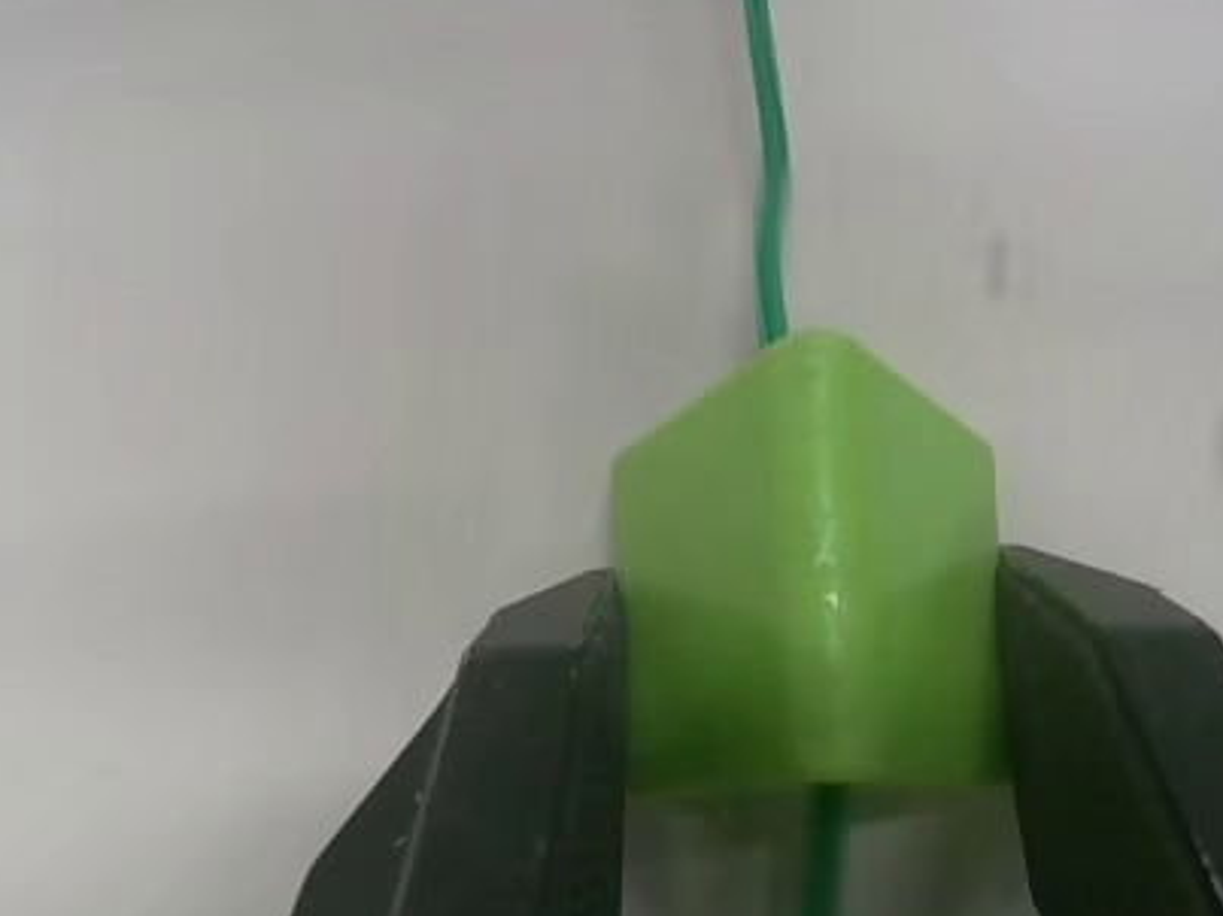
In reality, the light green block at (808, 599) is 1.2 inches wide.
